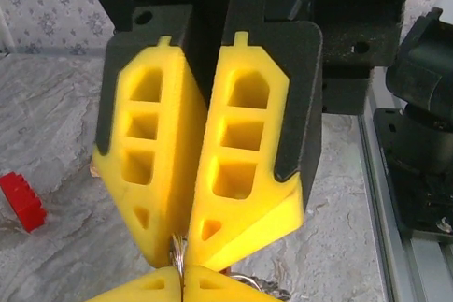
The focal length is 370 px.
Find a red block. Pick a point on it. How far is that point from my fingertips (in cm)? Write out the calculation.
Where the fingertips would meet: pixel (179, 288), depth ≈ 9.3 cm
Red block: pixel (22, 200), depth ≈ 35.8 cm
Ahead = object depth − fingertip depth = 35.8 − 9.3 = 26.5 cm
Right of the fingertips ≈ -15.0 cm
Down from the fingertips ≈ 1.4 cm
Distance = √(ahead² + right² + down²) = √(26.5² + (-15.0)² + 1.4²) = 30.5 cm
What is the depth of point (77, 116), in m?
0.53
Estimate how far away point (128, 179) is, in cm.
10.8
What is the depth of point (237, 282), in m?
0.08
